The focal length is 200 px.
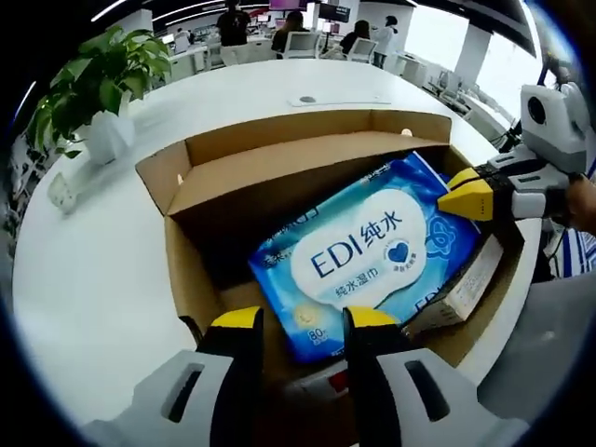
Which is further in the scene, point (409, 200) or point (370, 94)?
point (370, 94)

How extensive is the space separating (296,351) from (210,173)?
169 millimetres

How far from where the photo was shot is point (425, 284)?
0.115 meters

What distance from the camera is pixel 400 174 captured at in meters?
0.145

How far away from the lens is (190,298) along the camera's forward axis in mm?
86

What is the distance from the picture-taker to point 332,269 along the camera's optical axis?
0.135 m

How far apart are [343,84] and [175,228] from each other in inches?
24.20

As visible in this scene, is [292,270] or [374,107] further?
[374,107]

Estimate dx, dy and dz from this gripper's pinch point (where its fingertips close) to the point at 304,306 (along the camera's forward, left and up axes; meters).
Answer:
(0.006, -0.002, -0.009)

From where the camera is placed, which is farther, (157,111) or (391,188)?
(157,111)

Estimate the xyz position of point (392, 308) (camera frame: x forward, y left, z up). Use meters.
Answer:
(0.117, -0.060, -0.060)

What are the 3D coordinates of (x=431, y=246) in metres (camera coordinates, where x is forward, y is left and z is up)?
(0.123, -0.093, -0.018)

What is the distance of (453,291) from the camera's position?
0.367 feet

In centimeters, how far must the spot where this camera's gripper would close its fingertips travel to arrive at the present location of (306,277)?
1.7

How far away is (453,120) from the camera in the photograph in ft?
1.591

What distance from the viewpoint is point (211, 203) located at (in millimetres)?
114

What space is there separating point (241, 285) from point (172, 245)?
0.282ft

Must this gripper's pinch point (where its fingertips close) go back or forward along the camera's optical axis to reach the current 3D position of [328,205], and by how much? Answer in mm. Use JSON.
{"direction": "forward", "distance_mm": 23}

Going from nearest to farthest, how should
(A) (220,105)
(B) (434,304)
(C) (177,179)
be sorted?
(B) (434,304)
(C) (177,179)
(A) (220,105)

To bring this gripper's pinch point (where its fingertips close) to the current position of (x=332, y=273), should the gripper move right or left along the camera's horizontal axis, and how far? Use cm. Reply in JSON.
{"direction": "right", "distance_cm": 2.2}

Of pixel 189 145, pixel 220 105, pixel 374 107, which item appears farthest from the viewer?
pixel 374 107

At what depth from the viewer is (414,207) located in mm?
134

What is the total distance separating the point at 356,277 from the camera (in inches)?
5.06

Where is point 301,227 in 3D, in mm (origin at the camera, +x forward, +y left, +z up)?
(147, 3, -4)

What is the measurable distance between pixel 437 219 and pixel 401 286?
5.9 centimetres

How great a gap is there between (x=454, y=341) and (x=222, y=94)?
624mm

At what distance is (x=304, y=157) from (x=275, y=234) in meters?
0.068
